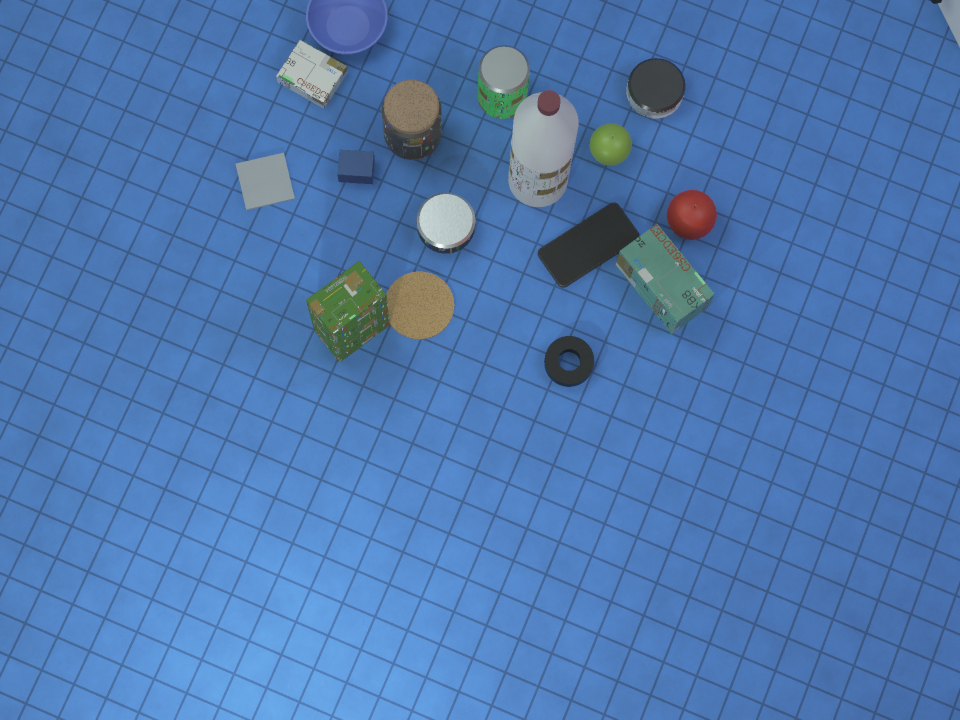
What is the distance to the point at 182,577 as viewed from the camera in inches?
104.42

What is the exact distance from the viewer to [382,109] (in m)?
2.718

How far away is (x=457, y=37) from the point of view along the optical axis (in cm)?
285.1

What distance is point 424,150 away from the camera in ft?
9.087

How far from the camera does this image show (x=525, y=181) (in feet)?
8.848

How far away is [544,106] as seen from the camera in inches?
98.27

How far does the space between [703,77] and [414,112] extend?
0.456 m

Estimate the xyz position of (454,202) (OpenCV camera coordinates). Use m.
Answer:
(-0.037, -0.228, 2.752)

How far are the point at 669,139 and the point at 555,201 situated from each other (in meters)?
0.197

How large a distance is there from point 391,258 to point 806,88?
2.206ft

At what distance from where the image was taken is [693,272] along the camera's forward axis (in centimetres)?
269.3

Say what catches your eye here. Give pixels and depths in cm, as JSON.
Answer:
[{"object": "jar", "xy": [412, 119], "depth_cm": 269.5}]

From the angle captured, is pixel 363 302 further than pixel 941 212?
No

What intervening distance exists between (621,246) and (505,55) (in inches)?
12.70

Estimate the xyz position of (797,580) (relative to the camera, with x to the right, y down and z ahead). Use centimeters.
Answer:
(44.5, 30.9, 266.6)

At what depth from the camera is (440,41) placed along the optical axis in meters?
2.849

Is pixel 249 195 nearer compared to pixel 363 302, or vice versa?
pixel 363 302
